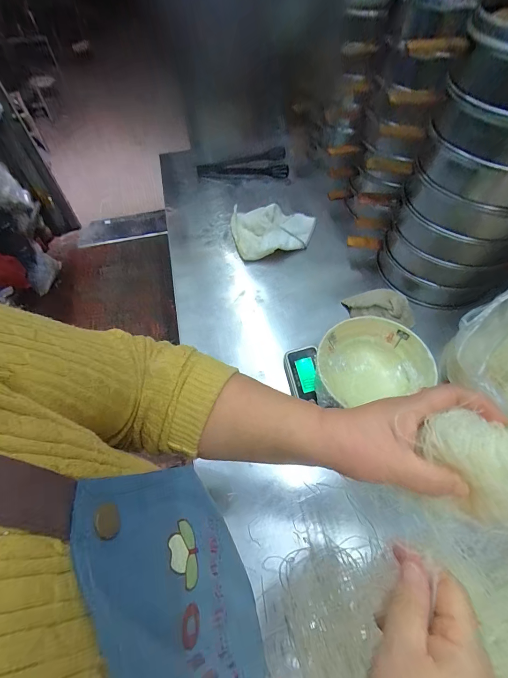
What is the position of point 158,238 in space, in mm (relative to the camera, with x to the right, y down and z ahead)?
(-602, -628, 1965)

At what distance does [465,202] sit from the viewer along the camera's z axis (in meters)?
0.522

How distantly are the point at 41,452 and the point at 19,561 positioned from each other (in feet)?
0.138

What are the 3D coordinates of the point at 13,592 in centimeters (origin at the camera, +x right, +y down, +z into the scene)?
(-8.9, 9.4, 11.6)

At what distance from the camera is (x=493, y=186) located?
1.582 ft

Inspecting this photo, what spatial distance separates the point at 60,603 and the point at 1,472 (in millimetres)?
58

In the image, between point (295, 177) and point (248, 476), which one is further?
point (295, 177)

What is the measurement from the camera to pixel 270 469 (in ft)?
1.677

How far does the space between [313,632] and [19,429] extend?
45.7 cm

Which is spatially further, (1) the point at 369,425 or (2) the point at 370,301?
(2) the point at 370,301

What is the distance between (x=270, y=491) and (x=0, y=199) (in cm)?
178.9

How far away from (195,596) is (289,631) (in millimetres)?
306

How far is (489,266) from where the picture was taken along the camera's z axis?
571mm

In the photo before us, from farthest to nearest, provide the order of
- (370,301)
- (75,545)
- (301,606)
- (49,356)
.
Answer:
(370,301) → (301,606) → (49,356) → (75,545)

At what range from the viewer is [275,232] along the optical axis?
2.548 feet

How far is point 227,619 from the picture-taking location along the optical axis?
0.742 feet

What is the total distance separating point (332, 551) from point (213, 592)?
0.947 ft

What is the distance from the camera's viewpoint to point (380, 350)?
532mm

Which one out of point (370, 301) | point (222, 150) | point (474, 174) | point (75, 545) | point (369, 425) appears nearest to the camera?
point (75, 545)

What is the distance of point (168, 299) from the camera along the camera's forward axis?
77.46 inches

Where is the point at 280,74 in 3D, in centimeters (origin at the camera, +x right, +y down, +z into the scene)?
(5.4, -53.8, 63.8)

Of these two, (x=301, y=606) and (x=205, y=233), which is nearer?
(x=301, y=606)

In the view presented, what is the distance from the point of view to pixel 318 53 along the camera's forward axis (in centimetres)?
63.5
